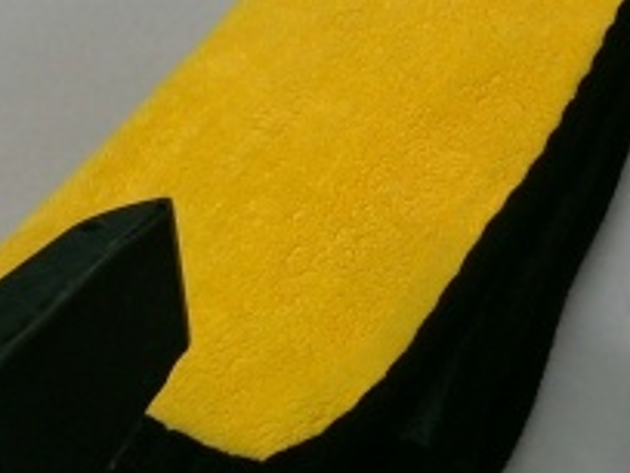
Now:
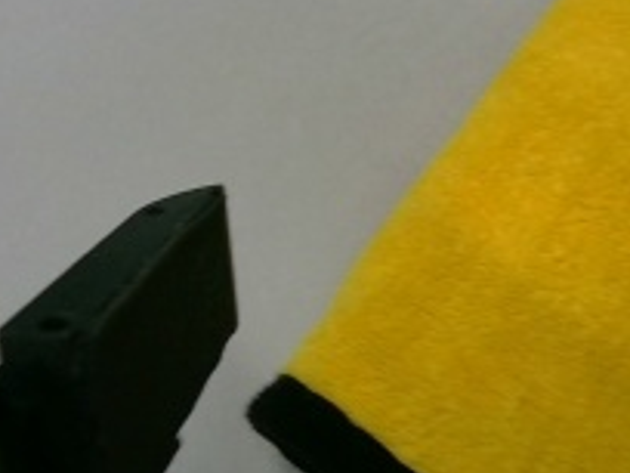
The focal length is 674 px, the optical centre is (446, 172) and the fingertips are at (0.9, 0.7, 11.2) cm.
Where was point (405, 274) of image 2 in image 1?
[57, 221]
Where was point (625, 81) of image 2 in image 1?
[241, 73]
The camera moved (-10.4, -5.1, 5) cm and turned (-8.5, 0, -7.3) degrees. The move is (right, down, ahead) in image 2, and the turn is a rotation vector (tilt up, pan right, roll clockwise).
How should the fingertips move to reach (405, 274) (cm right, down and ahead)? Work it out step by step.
Match in image 1: (57, 221)
Lens distortion: small
Corrected for the turn = (57, 221) rotated by (8.5, 0, 7.3) degrees = (58, 71)
Shift in x = 58 − 405 = -347 px
Pixels from centre = 58 − 446 = -388 px
Depth = (focal length × move right − pixels from centre × move ahead) / shift = (674 × (-10.4) − (-388) × 5) / (-347) = (-7009.6 − (-1940)) / (-347) = -5069.6 / (-347) = 14.6 cm
Right of the camera = (x − centre x) × depth / focal length = (405 − 446) × 14.6 / 674 = -0.9 cm
Down from the camera = (y − centre y) × depth / focal length = (274 − 172) × 14.6 / 674 = 2.2 cm
From the fingertips = (right, down, depth) − fingertips = (-0.9, 2.2, 14.6) − (0.9, 0.7, 11.2) = (-1.8, 1.5, 3.4) cm
Would closing now pinch that exact spot? no
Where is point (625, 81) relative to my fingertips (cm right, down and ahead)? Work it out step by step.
Match in image 1: (241, 73)
Lens distortion: small
Corrected for the turn = (241, 73) rotated by (8.5, 0, 7.3) degrees = (255, -59)
Shift in x = 255 − 625 = -370 px
Pixels from centre = 255 − 446 = -191 px
Depth = (focal length × move right − pixels from centre × move ahead) / shift = (674 × (-10.4) − (-191) × 5) / (-370) = (-7009.6 − (-955)) / (-370) = -6054.6 / (-370) = 16.4 cm
Right of the camera = (x − centre x) × depth / focal length = (625 − 446) × 16.4 / 674 = 4.4 cm
Down from the camera = (y − centre y) × depth / focal length = (81 − 172) × 16.4 / 674 = -2.2 cm
From the fingertips = (right, down, depth) − fingertips = (4.4, -2.2, 16.4) − (0.9, 0.7, 11.2) = (3.5, -2.9, 5.2) cm
Would closing now pinch that exact spot? no
